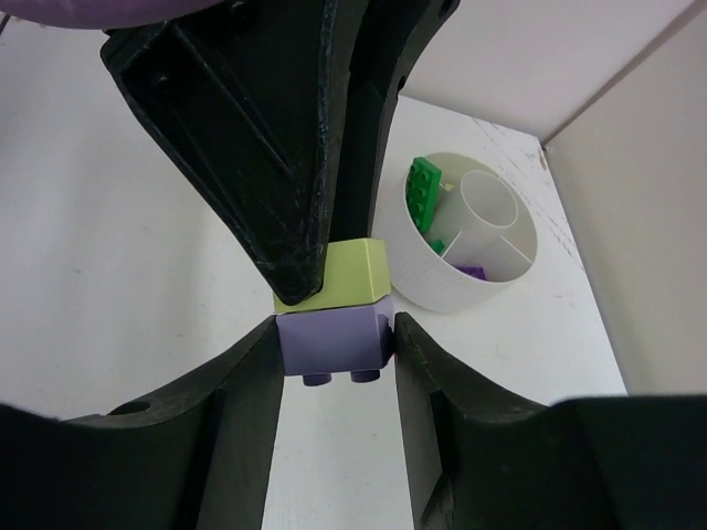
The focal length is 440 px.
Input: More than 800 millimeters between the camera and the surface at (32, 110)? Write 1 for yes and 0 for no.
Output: 0
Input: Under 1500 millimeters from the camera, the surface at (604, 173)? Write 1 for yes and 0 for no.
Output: 1
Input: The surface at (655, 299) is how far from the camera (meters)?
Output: approximately 0.529 meters
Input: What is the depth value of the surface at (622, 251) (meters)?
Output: approximately 0.579 meters
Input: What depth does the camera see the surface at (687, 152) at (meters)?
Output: approximately 0.516 meters
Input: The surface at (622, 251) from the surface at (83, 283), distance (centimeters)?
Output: approximately 62.1 centimeters
